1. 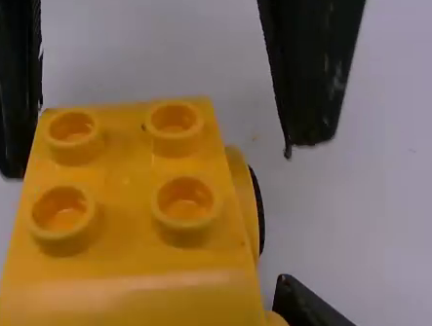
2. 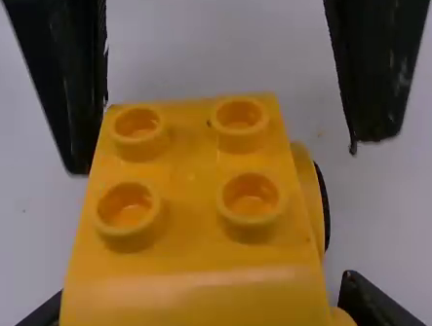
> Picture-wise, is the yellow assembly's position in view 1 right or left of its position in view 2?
left
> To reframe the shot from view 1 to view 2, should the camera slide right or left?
left
